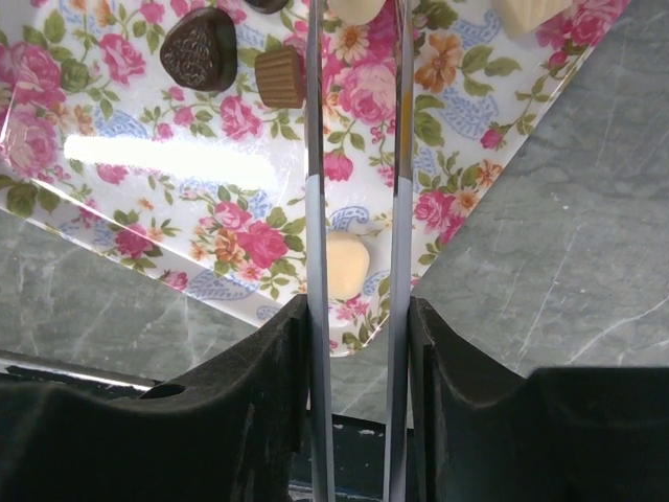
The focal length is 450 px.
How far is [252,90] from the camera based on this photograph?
0.679 ft

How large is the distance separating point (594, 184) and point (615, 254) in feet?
0.154

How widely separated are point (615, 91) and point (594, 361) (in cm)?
16.8

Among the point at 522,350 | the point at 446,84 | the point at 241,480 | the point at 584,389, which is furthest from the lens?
the point at 522,350

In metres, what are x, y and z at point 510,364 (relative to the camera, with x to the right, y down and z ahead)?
(0.112, 0.072, 0.279)

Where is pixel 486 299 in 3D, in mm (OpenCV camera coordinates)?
(89, 28, 258)

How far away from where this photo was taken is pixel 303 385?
138 mm

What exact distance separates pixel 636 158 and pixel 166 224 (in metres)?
0.243

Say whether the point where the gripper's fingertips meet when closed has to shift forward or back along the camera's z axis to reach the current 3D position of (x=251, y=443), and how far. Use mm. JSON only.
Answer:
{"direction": "back", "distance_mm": 67}

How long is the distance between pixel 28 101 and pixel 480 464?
24.0cm

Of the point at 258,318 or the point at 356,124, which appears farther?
the point at 258,318

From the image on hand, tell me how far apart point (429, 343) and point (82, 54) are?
19.6 centimetres

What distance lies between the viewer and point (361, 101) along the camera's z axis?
207mm

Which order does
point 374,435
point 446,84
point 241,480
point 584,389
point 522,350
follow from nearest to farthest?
point 584,389, point 241,480, point 446,84, point 522,350, point 374,435

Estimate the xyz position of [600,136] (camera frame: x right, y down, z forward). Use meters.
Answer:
(0.133, -0.057, 0.214)

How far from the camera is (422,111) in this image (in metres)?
0.208

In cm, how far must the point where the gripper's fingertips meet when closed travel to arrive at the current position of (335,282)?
8.1

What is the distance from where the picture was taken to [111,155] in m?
0.224

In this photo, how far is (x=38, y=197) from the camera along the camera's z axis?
230mm

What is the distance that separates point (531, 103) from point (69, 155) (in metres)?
0.216

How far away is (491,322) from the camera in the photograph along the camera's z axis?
0.265 meters

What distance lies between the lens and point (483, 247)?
0.797ft

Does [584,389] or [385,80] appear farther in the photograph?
[385,80]

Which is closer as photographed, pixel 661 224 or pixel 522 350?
pixel 661 224

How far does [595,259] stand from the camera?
0.801 ft

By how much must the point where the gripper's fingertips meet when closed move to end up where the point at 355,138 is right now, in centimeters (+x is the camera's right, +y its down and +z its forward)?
(0.1, -7.1, 6.6)

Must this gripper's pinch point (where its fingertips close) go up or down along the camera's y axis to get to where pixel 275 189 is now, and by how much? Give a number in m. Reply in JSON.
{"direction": "up", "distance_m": 0.048}
